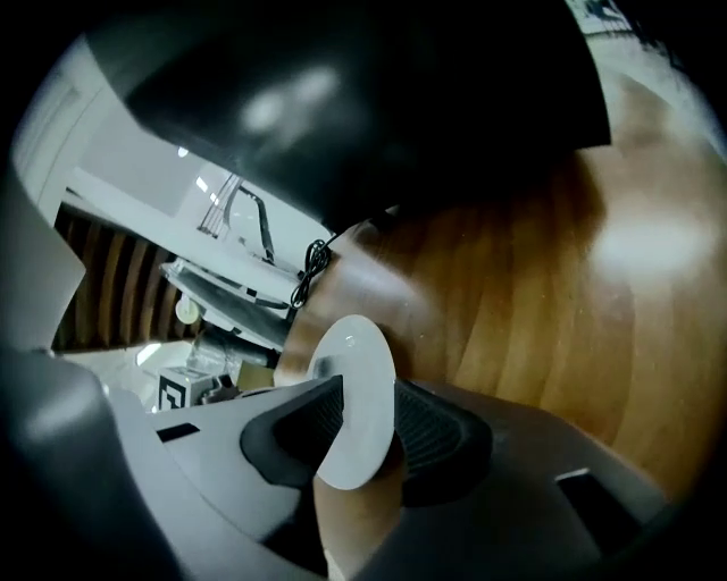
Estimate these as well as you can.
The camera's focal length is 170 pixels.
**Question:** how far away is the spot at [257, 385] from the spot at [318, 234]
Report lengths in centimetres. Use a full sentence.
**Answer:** The segment joining the spot at [318, 234] and the spot at [257, 385] has a length of 200.7 cm.

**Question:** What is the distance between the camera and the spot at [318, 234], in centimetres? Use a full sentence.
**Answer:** The distance from the camera to the spot at [318, 234] is 161.9 cm.

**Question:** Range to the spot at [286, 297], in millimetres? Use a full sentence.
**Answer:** The spot at [286, 297] appears at a camera distance of 1266 mm.

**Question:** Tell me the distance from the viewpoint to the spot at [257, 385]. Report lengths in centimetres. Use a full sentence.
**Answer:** The camera sees the spot at [257, 385] at a depth of 184.8 cm.

